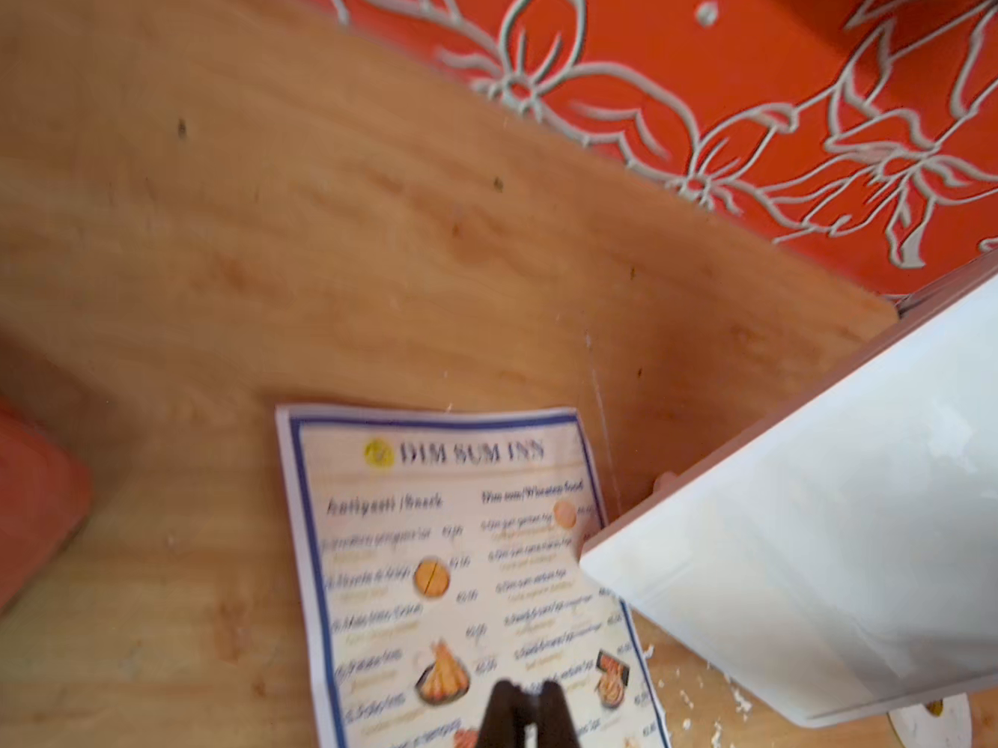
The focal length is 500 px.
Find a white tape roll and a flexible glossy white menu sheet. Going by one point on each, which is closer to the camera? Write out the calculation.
White tape roll: at (937, 738), depth ≈ 44.1 cm
Flexible glossy white menu sheet: at (448, 514), depth ≈ 30.8 cm
Depths: 30.8 < 44.1
Answer: flexible glossy white menu sheet
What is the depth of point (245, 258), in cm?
30.2
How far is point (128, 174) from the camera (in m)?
0.287
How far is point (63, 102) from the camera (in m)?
0.283
